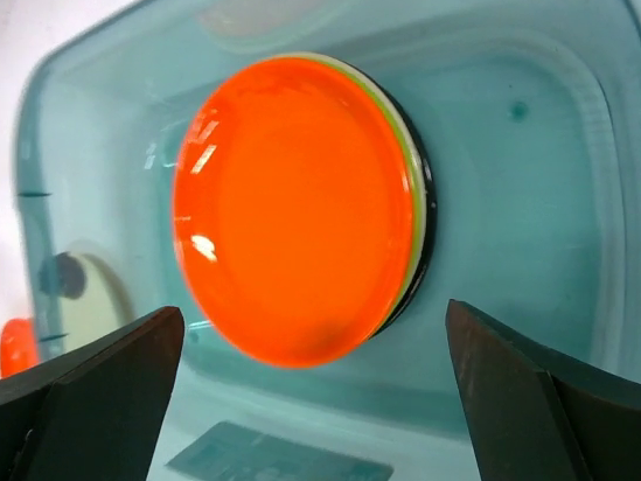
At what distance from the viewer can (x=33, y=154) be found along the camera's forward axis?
29.5 cm

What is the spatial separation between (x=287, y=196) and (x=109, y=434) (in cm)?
14.7

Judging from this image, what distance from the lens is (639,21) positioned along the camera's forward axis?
0.169m

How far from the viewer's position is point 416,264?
0.644 ft

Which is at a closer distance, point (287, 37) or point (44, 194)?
point (287, 37)

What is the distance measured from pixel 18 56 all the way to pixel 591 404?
57.5cm

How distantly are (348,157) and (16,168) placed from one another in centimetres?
23.0

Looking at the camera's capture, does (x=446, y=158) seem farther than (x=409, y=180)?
Yes

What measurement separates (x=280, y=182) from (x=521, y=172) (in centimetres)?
11.1

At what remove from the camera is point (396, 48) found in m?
0.227

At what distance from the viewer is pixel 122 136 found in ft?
1.233

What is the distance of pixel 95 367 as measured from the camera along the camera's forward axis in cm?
9.5

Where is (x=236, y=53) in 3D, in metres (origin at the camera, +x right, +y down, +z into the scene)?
(-0.052, -0.117, 0.291)

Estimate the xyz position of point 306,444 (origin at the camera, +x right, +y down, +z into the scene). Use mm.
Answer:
(-9, 130, 290)

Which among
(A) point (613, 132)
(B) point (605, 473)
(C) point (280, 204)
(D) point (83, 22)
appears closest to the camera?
(B) point (605, 473)

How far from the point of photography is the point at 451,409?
22.9cm

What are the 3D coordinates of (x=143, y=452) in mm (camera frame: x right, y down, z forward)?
(-45, 54, 116)

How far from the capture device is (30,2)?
44.7cm

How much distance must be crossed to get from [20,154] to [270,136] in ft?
0.586

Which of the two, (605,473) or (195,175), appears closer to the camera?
(605,473)

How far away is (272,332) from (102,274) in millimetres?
226

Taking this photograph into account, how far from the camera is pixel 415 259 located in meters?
0.194

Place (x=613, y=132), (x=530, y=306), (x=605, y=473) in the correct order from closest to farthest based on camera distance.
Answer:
(x=605, y=473) → (x=613, y=132) → (x=530, y=306)
